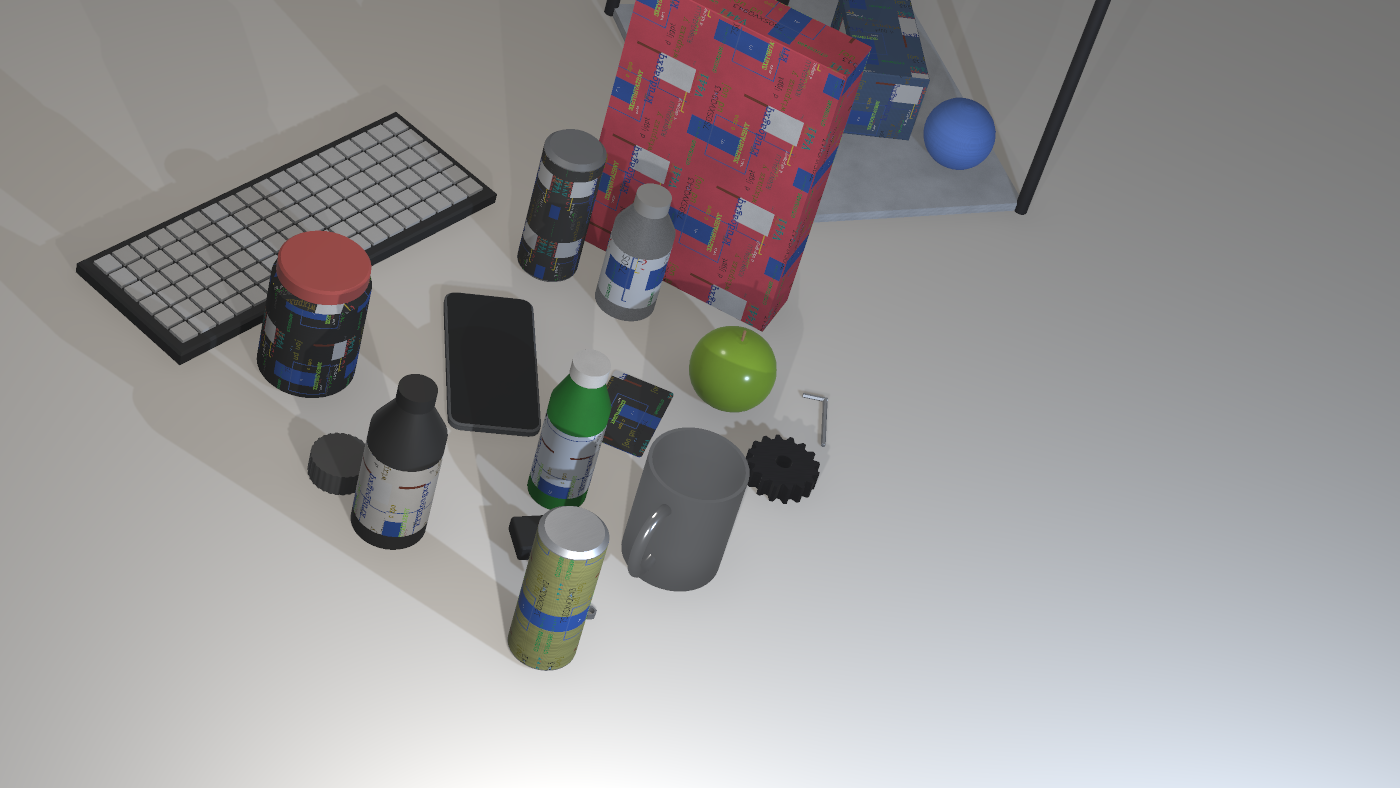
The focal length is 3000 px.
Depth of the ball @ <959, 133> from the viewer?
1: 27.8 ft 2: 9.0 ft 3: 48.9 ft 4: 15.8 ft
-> 2
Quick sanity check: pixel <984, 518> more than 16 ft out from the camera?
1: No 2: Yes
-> 1
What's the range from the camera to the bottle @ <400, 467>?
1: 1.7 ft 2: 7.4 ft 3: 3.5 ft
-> 2
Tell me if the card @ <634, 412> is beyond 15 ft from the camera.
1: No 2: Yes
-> 1
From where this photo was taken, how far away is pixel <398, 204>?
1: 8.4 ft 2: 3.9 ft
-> 1
